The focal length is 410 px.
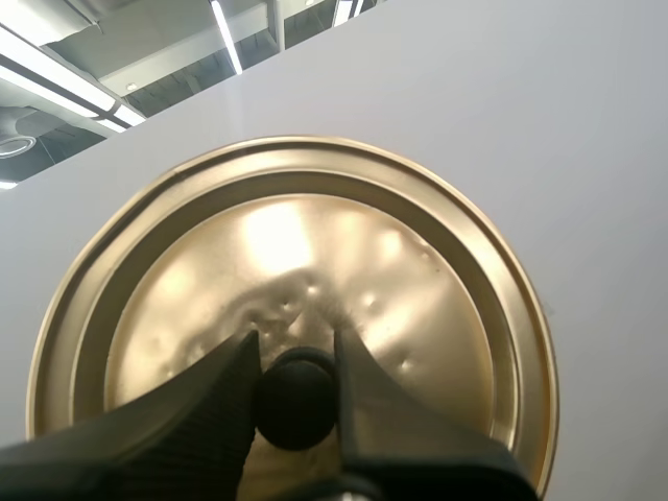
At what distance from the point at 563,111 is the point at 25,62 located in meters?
0.54

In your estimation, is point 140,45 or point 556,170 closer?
point 556,170

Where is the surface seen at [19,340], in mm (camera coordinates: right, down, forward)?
(-186, 53, 232)

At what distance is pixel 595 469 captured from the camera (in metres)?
0.23

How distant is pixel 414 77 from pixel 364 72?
0.116 ft

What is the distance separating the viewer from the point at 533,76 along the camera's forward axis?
0.942 ft

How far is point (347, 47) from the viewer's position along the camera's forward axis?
28.6 centimetres

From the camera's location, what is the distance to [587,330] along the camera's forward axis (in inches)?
9.79

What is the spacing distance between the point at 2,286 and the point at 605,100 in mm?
412

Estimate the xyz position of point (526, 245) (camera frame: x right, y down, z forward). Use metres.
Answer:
(0.119, -0.002, 0.260)

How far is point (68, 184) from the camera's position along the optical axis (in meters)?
0.25

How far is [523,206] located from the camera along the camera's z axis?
266 millimetres

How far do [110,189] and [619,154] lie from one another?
33.8cm

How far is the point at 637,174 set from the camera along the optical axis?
27.2 cm

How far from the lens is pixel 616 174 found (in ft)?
0.89

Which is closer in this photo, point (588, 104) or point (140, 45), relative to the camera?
point (588, 104)

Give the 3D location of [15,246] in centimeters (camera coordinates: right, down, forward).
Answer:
(-19.9, -0.2, 24.5)

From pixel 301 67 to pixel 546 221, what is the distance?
0.20m

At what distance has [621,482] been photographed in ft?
0.76

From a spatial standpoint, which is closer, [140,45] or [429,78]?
[429,78]

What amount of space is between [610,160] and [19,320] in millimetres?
387
